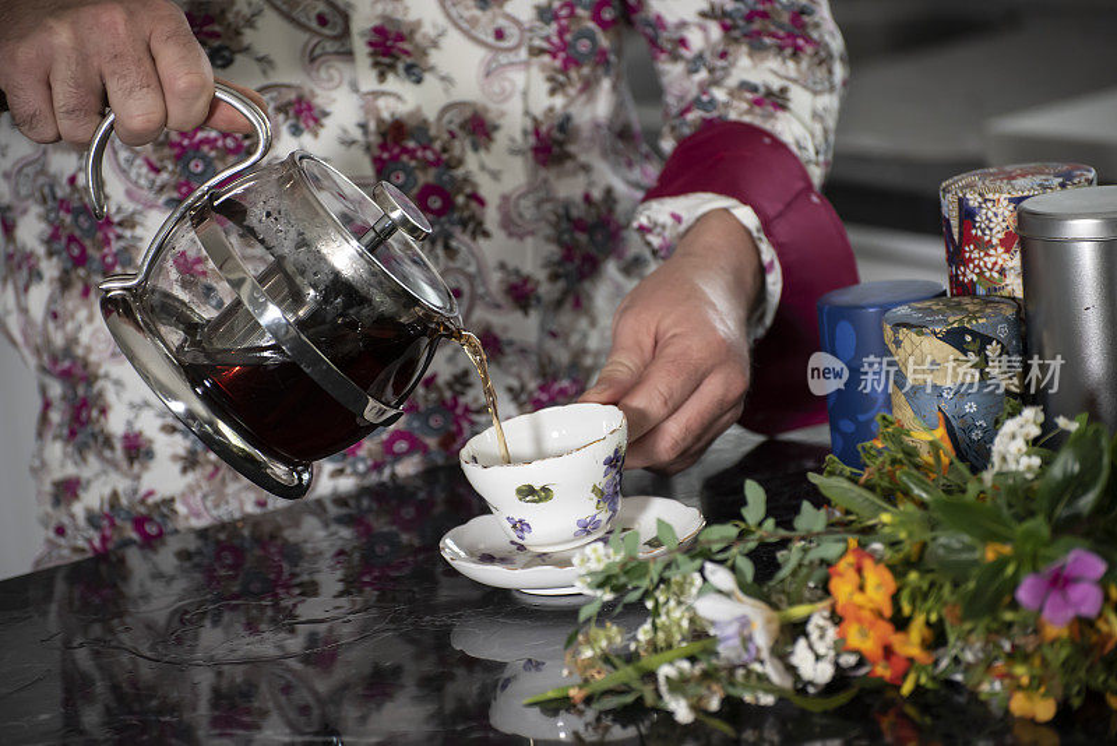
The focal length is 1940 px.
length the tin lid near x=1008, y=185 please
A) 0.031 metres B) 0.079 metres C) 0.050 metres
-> B
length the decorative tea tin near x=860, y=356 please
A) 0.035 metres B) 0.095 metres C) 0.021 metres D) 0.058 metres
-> B
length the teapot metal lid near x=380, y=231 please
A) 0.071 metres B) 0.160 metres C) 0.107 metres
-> C
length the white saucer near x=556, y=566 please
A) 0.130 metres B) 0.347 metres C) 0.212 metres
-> A
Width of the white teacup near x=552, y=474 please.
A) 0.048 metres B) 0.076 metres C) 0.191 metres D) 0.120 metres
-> B
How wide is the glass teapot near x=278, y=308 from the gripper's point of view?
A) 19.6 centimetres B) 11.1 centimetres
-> A
